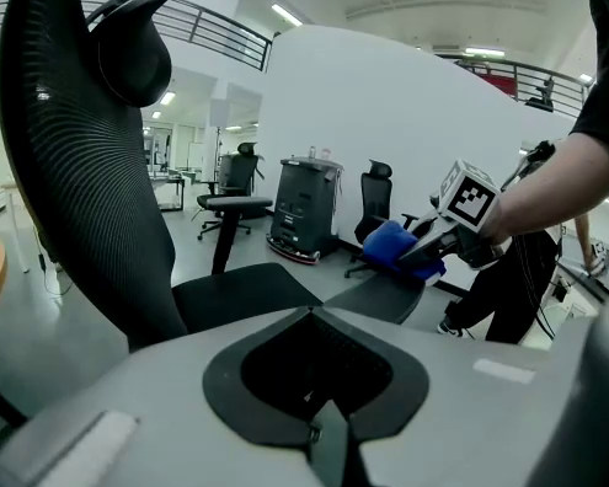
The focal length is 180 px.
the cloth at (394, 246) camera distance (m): 0.30
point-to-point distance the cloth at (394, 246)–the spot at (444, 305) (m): 1.80
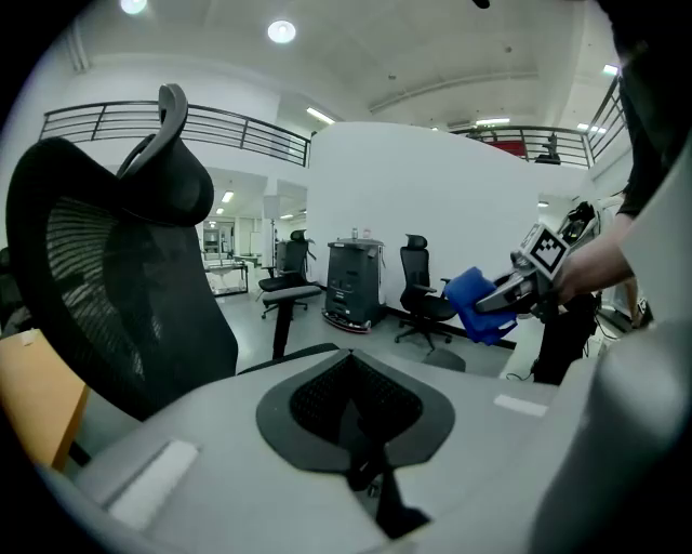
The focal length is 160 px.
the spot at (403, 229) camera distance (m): 2.10
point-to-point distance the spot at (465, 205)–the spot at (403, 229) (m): 0.83
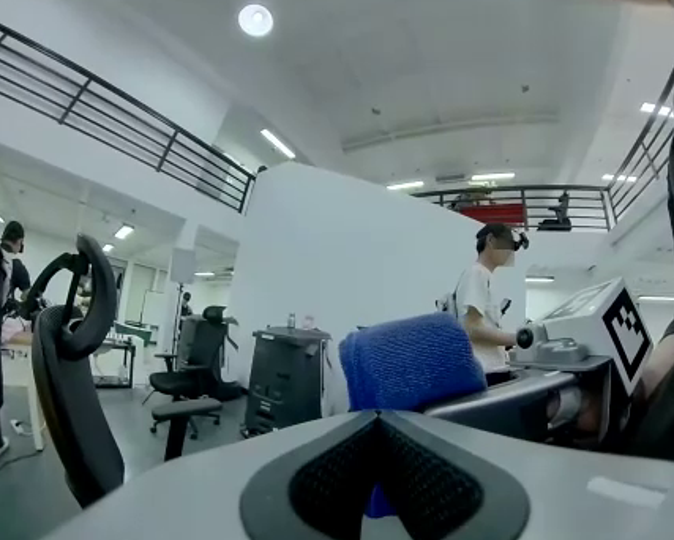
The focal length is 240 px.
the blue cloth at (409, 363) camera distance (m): 0.13
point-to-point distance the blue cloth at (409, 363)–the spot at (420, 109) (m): 6.18
